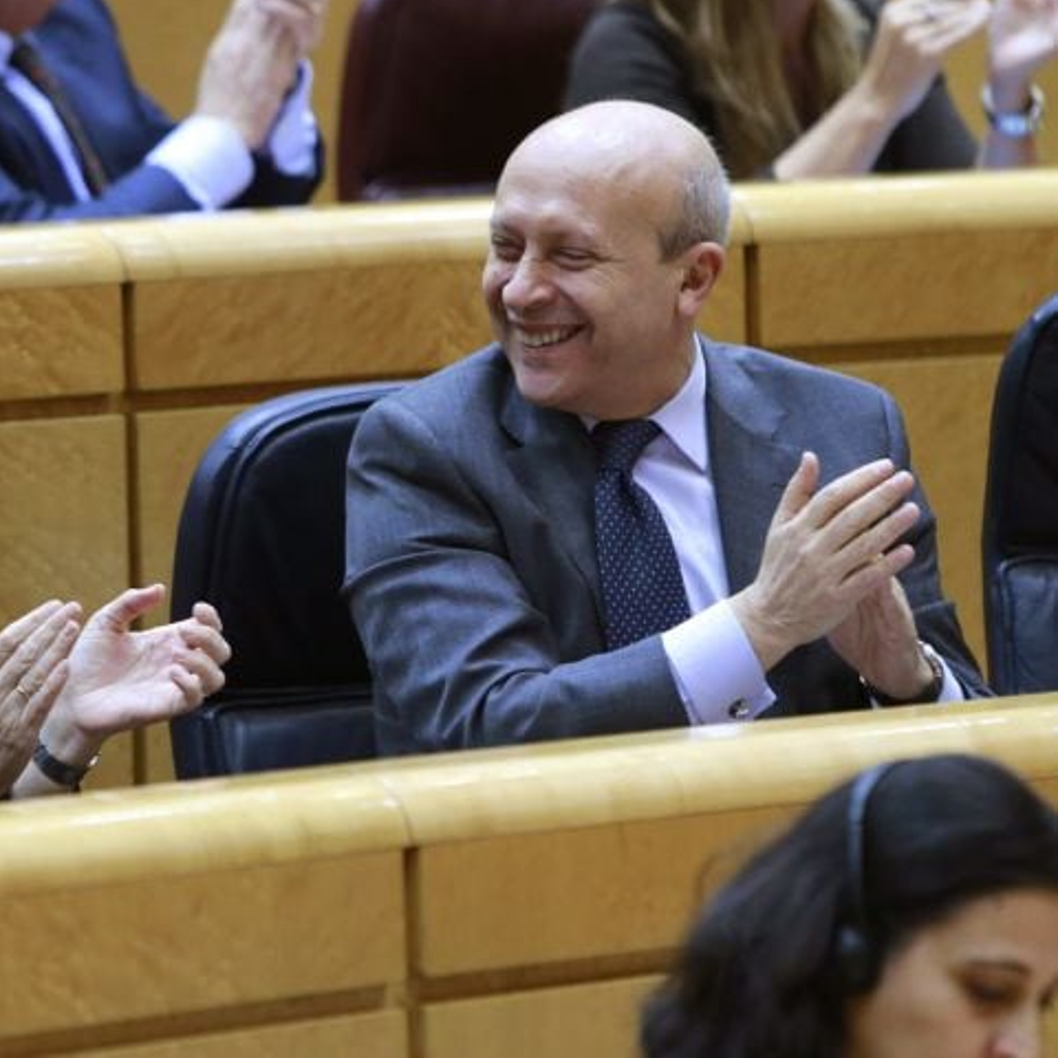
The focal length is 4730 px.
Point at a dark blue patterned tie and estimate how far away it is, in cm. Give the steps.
Location: (633, 541)
Edge pixels: (616, 422), (646, 638)
Span in the image = sqrt((646 - 616)^2 + (638 - 422)^2) = 218 px
True span ≈ 17.8 cm
Distance = focal length * true span / span in the image = 4730 * 17.8 / 218 = 386.2 cm
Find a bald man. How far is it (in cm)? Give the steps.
Location: (653, 525)
Edge pixels: (499, 181), (737, 719)
Span in the image = sqrt((737 - 499)^2 + (719 - 181)^2) = 588 px
True span ≈ 48.0 cm
Distance = focal length * true span / span in the image = 4730 * 48.0 / 588 = 386.1 cm
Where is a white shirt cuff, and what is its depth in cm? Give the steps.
Location: (717, 668)
Edge pixels: (693, 618), (743, 719)
Span in the image = sqrt((743 - 693)^2 + (719 - 618)^2) = 113 px
True span ≈ 8.9 cm
Distance = focal length * true span / span in the image = 4730 * 8.9 / 113 = 372.5 cm
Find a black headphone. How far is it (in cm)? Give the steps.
Location: (856, 922)
Edge pixels: (854, 992), (865, 770)
Span in the image = sqrt((865 - 854)^2 + (992 - 770)^2) = 222 px
True span ≈ 12.9 cm
Distance = focal length * true span / span in the image = 4730 * 12.9 / 222 = 274.9 cm
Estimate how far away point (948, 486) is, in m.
4.73
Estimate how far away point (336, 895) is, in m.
3.15
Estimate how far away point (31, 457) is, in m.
4.40
